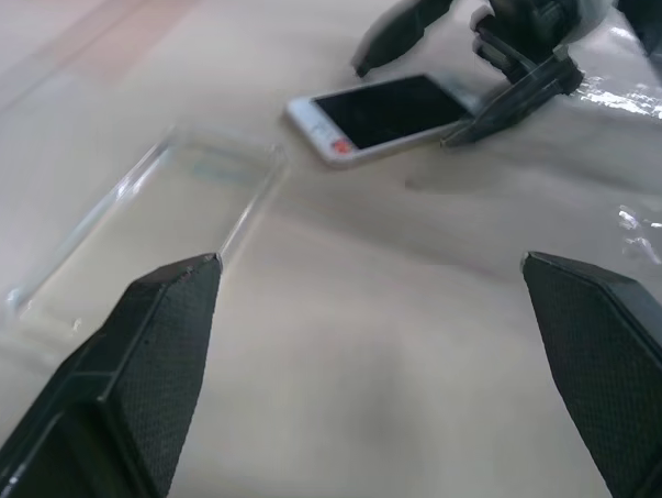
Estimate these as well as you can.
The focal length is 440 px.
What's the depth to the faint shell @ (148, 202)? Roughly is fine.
7 inches
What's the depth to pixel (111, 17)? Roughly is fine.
11 inches
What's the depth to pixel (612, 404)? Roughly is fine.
3 inches
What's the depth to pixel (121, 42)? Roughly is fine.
10 inches
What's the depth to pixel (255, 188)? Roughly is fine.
8 inches
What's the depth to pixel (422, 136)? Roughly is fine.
9 inches
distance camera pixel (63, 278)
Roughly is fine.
6 inches
